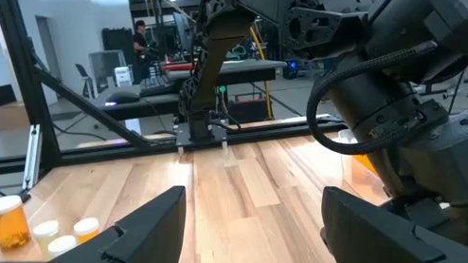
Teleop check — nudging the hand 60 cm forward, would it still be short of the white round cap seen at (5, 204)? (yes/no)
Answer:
no
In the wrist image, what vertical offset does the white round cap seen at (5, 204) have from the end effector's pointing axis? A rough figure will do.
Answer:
down by 17 cm
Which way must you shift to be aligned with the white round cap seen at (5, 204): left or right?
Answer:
left
